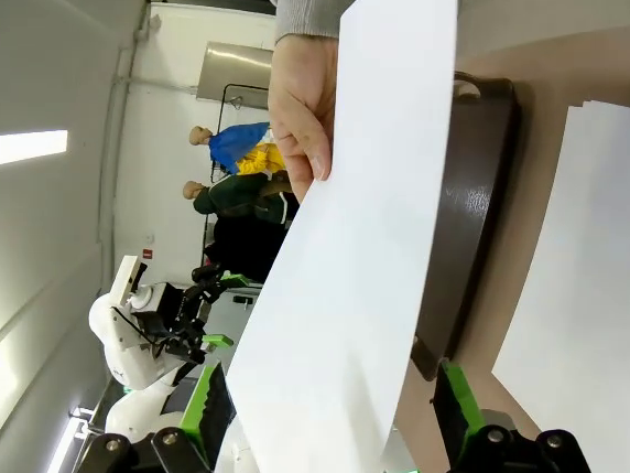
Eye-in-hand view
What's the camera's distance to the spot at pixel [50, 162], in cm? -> 251.3 cm
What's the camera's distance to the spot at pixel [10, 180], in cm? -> 199.6 cm
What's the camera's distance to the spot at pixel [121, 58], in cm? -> 344.7 cm
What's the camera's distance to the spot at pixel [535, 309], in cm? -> 34.4 cm
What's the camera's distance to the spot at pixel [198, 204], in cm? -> 339.6 cm
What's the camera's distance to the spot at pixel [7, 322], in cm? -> 202.6 cm
